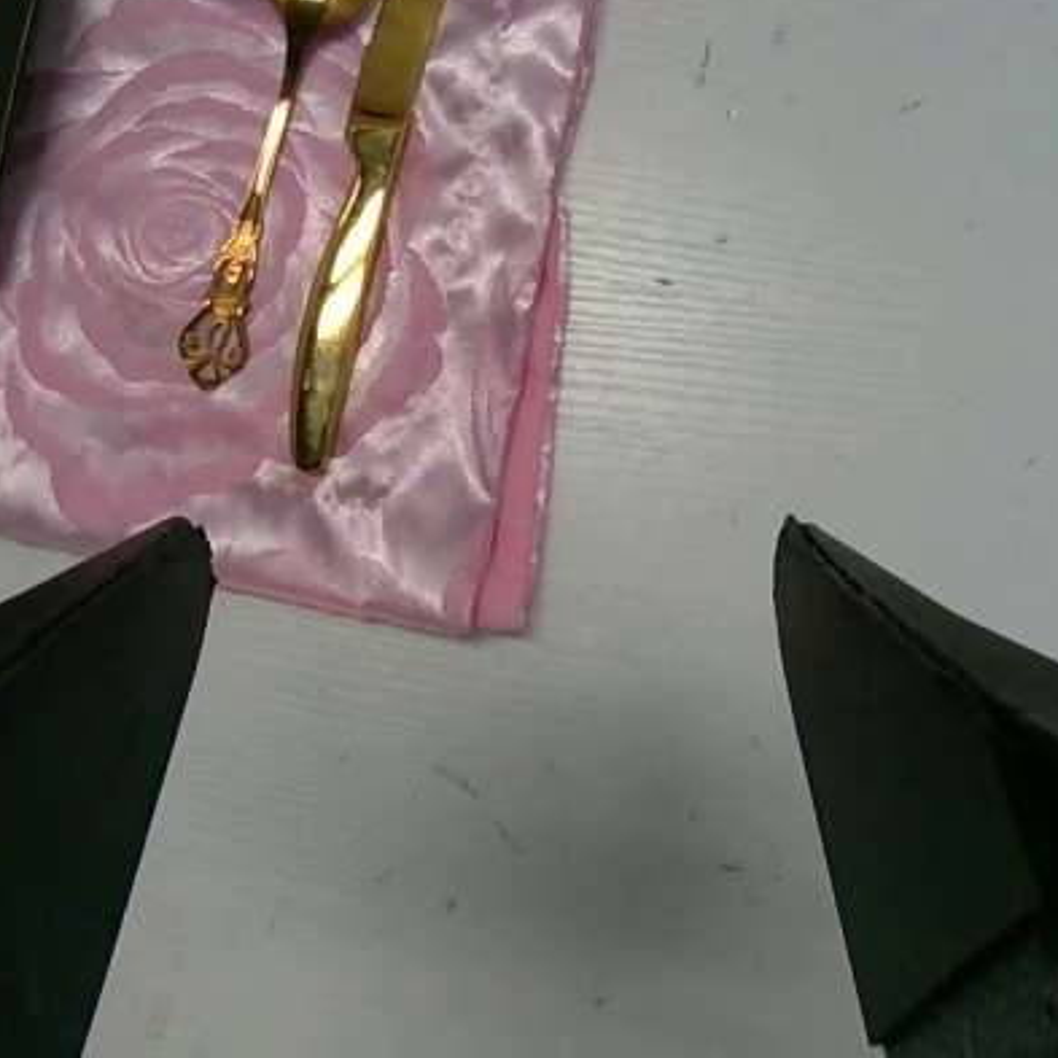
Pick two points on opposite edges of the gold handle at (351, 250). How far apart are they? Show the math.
Real span ≈ 10.5 cm
Endpoints: (298, 467), (381, 129)
Apparent span = √((381 - 298)² + (467 - 129)²) = 348 px
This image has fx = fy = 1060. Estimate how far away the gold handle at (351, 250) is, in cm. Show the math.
Distance = focal length · real span / apparent span = 1060 · 10.5 / 348 = 32.0 cm
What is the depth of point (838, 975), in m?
0.30
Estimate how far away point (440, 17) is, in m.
0.32
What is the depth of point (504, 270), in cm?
31.5
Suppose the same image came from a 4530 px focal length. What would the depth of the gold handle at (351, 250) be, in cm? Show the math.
Distance = focal length · real span / apparent span = 4530 · 10.5 / 348 = 136.7 cm
